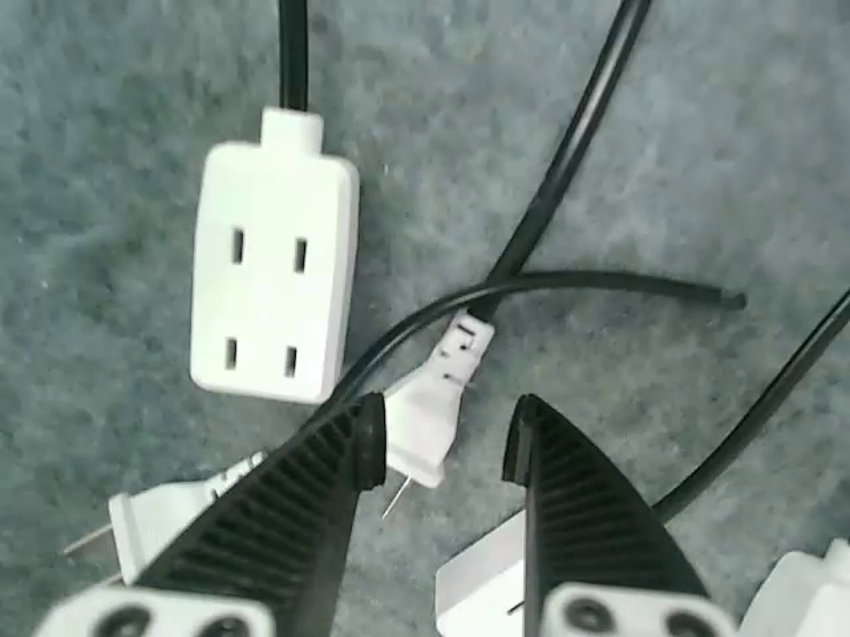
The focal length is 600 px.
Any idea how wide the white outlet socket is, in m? around 0.031 meters
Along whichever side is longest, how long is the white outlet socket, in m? around 0.057 meters
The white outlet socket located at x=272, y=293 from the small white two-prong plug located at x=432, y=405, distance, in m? around 0.043 meters
